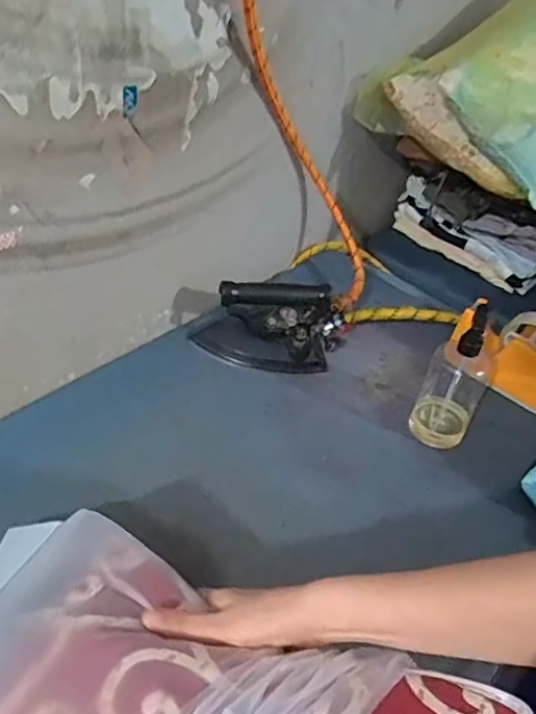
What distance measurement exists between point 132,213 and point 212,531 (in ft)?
1.281

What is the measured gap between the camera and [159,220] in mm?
799

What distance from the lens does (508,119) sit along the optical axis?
0.881 metres

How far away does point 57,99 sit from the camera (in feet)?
1.974

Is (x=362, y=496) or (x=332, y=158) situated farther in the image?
(x=332, y=158)

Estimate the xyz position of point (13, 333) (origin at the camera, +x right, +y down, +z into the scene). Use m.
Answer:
(-0.296, -0.027, 0.707)

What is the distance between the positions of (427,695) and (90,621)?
0.247 meters

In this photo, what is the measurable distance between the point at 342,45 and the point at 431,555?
2.391 feet

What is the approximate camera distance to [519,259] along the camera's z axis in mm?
1125

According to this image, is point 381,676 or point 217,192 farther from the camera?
point 217,192

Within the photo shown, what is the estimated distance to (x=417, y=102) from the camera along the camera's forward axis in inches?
37.89

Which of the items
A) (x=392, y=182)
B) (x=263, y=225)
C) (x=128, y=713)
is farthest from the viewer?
(x=392, y=182)

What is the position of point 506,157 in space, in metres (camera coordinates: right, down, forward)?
(0.339, -0.283, 0.899)

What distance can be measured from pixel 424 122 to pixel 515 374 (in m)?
0.418

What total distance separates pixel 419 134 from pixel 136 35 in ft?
1.695

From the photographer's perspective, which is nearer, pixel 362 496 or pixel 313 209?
pixel 362 496

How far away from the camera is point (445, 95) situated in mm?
891

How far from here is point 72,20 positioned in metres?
0.573

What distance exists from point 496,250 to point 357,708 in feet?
3.044

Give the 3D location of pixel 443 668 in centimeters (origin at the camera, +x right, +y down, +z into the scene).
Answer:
(12.9, 22.9, 44.3)

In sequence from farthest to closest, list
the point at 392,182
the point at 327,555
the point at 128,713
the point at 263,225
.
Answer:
the point at 392,182
the point at 263,225
the point at 327,555
the point at 128,713

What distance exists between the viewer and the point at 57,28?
0.568 meters

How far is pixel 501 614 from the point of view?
1.320 ft
